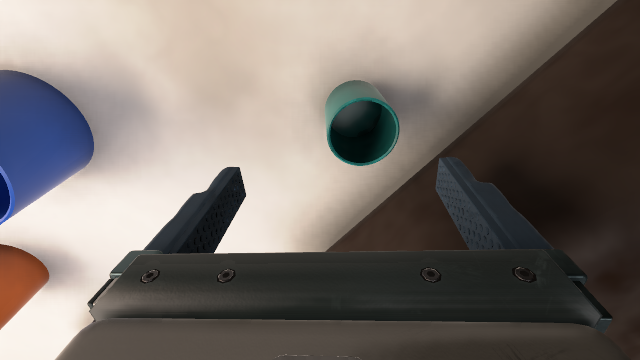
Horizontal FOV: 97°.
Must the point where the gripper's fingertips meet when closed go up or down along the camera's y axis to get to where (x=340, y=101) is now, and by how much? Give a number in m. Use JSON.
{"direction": "up", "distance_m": 0.050}

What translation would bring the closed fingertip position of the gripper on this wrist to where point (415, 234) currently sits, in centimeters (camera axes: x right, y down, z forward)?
(5.3, 3.7, 2.4)

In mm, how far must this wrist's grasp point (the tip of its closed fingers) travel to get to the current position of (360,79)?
96

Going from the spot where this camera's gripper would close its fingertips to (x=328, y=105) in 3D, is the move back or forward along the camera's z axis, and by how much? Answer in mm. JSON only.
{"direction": "forward", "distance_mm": 45}

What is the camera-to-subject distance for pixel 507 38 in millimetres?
205

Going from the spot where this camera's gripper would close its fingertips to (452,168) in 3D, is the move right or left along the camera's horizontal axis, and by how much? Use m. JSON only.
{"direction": "right", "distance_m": 0.056}

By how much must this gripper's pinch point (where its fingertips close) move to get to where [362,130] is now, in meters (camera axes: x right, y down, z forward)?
(0.026, -0.040, 0.073)

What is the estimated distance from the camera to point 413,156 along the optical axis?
9.94 inches

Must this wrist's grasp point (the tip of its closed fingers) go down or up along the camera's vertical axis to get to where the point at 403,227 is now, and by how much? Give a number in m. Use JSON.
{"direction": "down", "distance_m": 0.035}

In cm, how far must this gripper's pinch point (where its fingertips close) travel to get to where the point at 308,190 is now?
10.8

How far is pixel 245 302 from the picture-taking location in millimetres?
65

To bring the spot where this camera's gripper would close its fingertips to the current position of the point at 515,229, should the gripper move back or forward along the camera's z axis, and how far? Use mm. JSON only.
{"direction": "back", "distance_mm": 67}

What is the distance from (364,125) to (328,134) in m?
0.059

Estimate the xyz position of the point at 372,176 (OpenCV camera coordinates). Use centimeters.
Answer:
(4.8, -0.3, 26.2)

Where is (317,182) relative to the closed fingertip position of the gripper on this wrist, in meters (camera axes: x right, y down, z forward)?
(-0.012, 0.004, 0.101)

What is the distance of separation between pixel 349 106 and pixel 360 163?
55 mm

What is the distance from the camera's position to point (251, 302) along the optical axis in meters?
0.065

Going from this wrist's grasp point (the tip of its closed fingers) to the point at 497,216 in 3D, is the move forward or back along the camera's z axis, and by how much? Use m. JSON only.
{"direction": "back", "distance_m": 0.060}

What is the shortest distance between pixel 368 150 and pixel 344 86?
0.050 metres

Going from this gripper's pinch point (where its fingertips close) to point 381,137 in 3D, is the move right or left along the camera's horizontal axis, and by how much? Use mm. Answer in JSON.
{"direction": "right", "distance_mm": 36}
